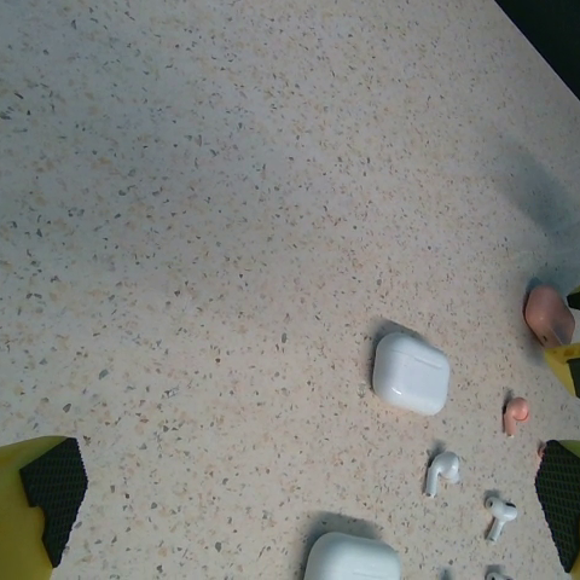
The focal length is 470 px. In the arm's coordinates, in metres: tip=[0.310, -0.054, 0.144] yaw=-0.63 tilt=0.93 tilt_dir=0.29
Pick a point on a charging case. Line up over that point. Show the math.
Charging case: pixel (340, 556)
Going straight down, the gripper lands at: (110, 424)
Offset right in the picture ≈ 0.112 m
Offset up in the picture ≈ -0.067 m
Picture right, in the arm's axes = (cos(yaw), sin(yaw)) = (cos(-0.63), sin(-0.63)) = (0.808, -0.589)
Picture up, in the arm's axes = (-sin(yaw), cos(yaw)) = (0.589, 0.808)
Move = offset right × picture right + offset up × picture up = 0.112 × (0.808, -0.589) + (-0.067) × (0.589, 0.808) = (0.051, -0.120) m
Target = tip + move = (0.310, -0.054) + (0.051, -0.120) = (0.361, -0.174) m
Length of the move = √(0.051² + (-0.120)²) = 0.130 m
Already lined up (within 0.02 m)? 0.130 ≥ 0.02, so no
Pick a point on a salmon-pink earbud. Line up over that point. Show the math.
Salmon-pink earbud: pixel (516, 410)
Going straight down, the gripper lands at: (110, 424)
Offset right in the picture ≈ 0.302 m
Offset up in the picture ≈ 0.001 m
Picture right, in the arm's axes = (cos(yaw), sin(yaw)) = (cos(-0.63), sin(-0.63)) = (0.808, -0.589)
Picture up, in the arm's axes = (-sin(yaw), cos(yaw)) = (0.589, 0.808)
Move = offset right × picture right + offset up × picture up = 0.302 × (0.808, -0.589) + 0.001 × (0.589, 0.808) = (0.245, -0.177) m
Target = tip + move = (0.310, -0.054) + (0.245, -0.177) = (0.555, -0.231) m
Length of the move = √(0.245² + (-0.177)²) = 0.302 m
Already lined up (within 0.02 m)? 0.302 ≥ 0.02, so no
